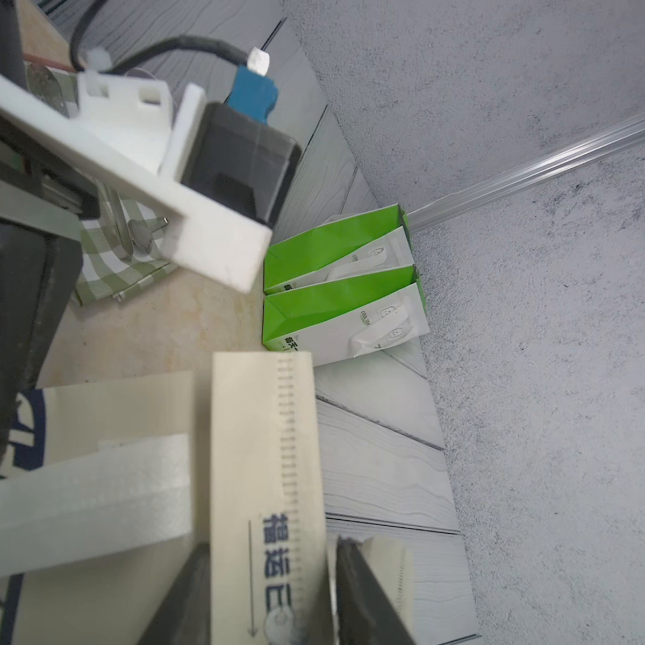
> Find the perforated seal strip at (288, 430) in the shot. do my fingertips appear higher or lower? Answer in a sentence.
In the shot, the fingertips appear lower than the perforated seal strip at (288, 430).
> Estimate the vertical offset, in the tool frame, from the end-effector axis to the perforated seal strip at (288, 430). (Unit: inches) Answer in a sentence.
The up/down move of the end effector in its own frame that lines it up with the perforated seal strip at (288, 430) is 1 inch up.
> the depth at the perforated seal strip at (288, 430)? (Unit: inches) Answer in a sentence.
The depth of the perforated seal strip at (288, 430) is 4 inches.
